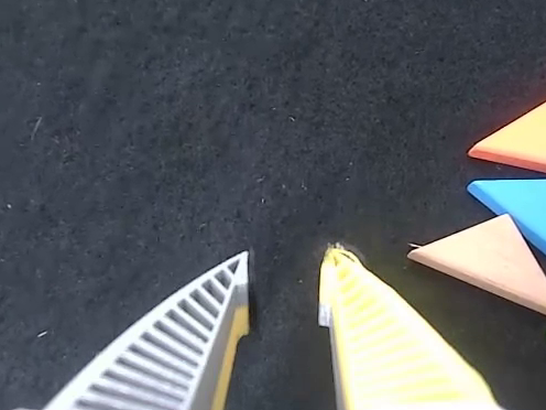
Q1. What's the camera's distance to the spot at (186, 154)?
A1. About 169 millimetres.

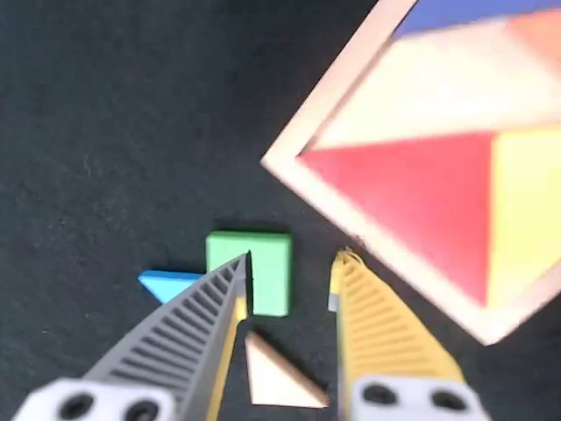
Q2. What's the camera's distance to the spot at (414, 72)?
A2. About 139 millimetres.

